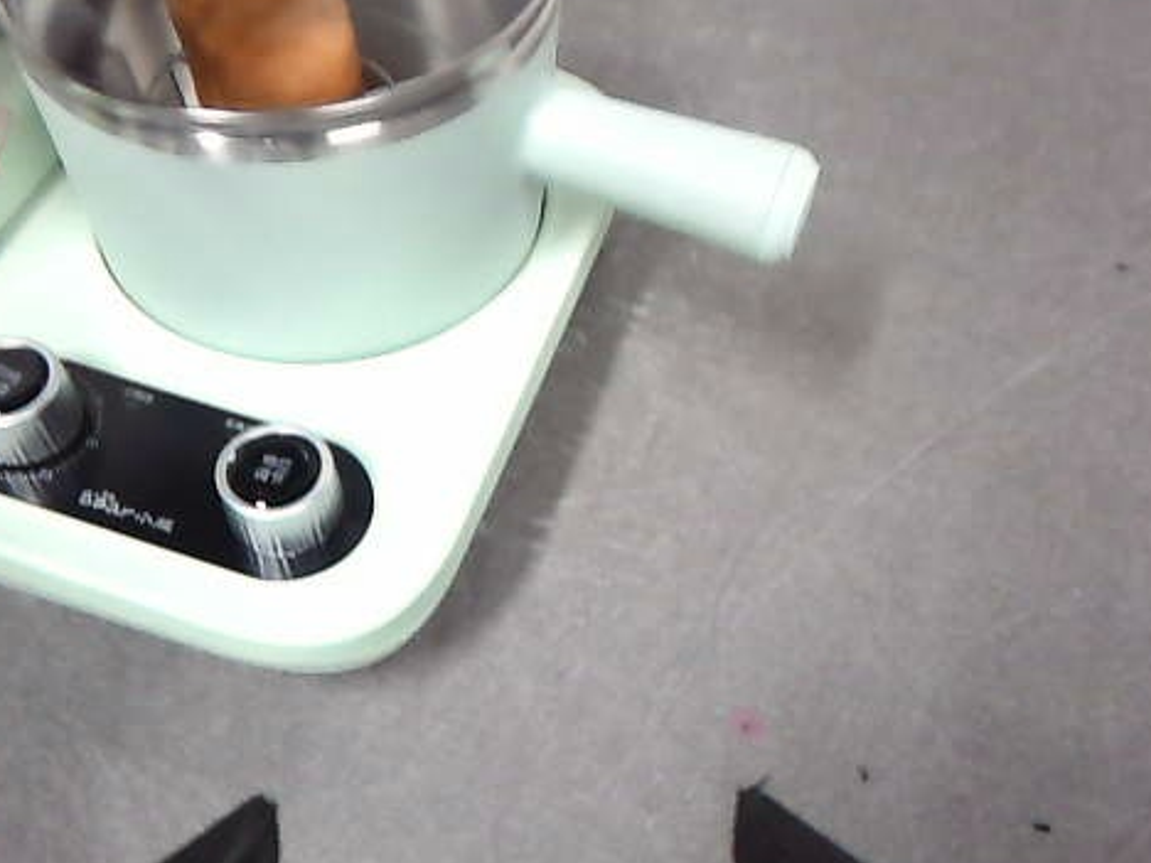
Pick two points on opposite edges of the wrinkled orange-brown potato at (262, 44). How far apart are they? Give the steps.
Actual size ≈ 4.9 cm
Edge pixels: (183, 44), (357, 44)
Size in pixels = 357 - 183 = 174 px
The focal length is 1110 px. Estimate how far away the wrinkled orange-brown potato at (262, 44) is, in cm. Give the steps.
Distance = focal length * actual size / size in pixels = 1110 * 4.9 / 174 = 31.3 cm
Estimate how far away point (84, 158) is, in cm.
30.2
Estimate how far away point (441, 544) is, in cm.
31.8
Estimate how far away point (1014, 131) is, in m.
0.48
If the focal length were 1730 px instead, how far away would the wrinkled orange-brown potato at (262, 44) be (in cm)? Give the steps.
Distance = focal length * actual size / size in pixels = 1730 * 4.9 / 174 = 48.7 cm
